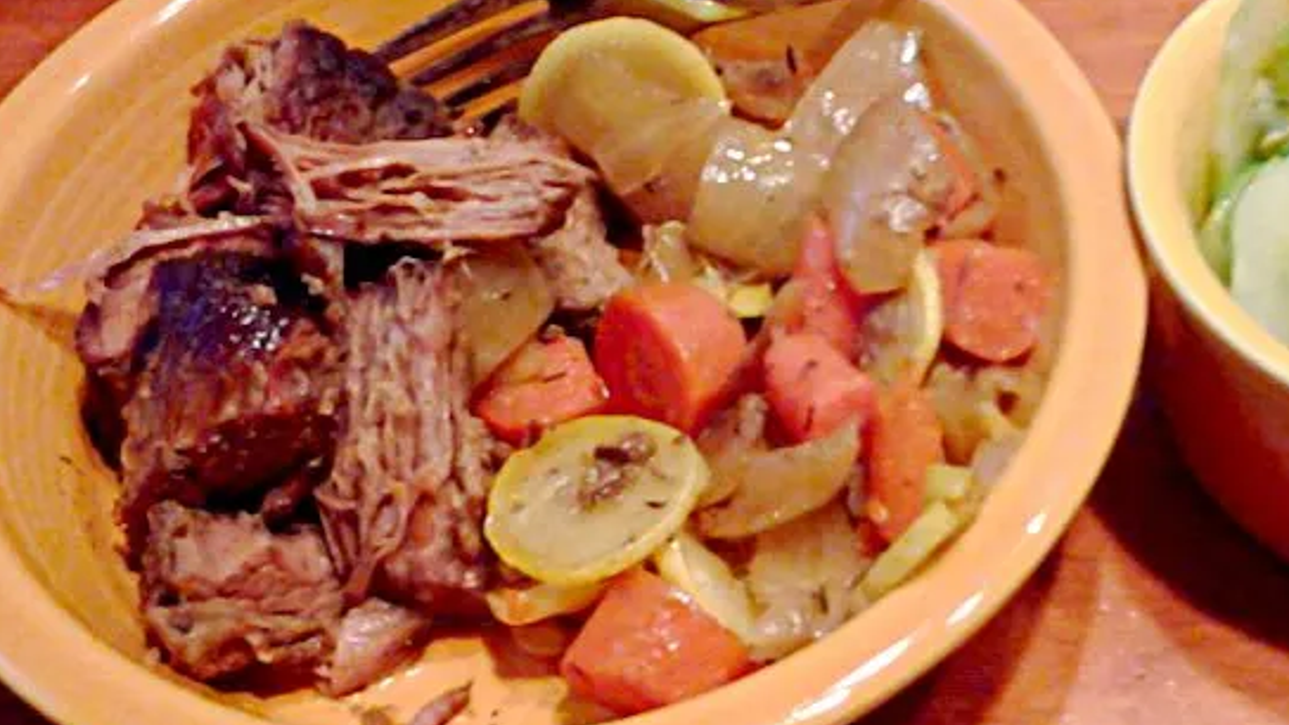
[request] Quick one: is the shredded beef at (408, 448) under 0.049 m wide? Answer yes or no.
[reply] yes
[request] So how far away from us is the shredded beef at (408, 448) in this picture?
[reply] 30.6 cm
